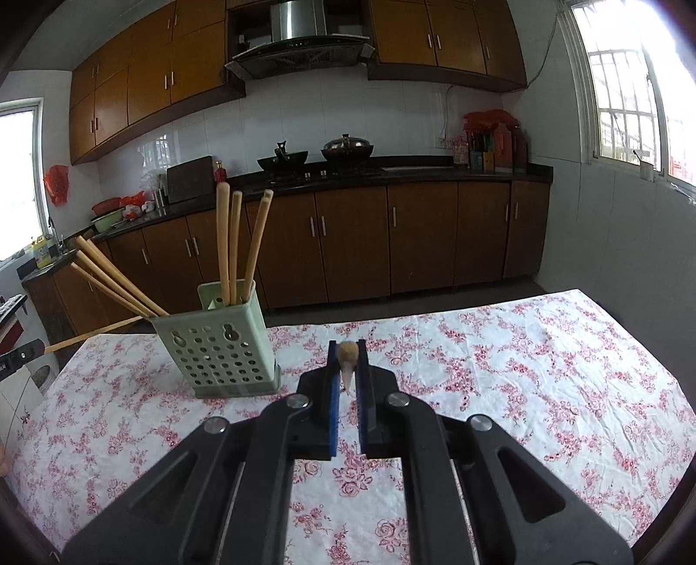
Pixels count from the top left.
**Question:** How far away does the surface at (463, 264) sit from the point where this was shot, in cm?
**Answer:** approximately 156.0 centimetres

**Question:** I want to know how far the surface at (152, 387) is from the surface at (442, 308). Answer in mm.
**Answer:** approximately 1494 millimetres

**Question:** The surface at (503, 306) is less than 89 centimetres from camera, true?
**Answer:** yes

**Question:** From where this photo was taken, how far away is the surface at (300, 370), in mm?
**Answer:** approximately 363 millimetres

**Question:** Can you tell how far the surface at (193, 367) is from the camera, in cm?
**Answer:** approximately 28.8 centimetres

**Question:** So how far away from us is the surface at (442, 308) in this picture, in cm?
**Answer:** approximately 152.7 centimetres

